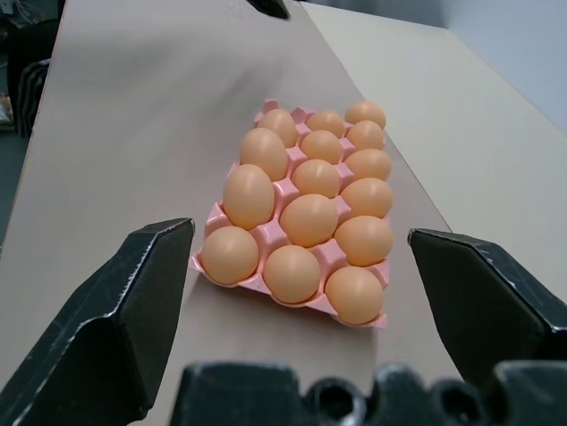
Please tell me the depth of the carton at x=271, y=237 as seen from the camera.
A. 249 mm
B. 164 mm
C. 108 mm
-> A. 249 mm
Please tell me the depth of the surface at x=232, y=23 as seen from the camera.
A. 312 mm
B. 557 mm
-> B. 557 mm
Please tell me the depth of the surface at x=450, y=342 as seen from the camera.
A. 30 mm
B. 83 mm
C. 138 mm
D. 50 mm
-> B. 83 mm
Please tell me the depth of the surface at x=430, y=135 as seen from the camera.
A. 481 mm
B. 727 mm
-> A. 481 mm
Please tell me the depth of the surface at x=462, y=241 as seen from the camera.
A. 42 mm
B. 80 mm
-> B. 80 mm
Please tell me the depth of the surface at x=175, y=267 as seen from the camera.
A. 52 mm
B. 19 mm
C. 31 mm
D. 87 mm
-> D. 87 mm
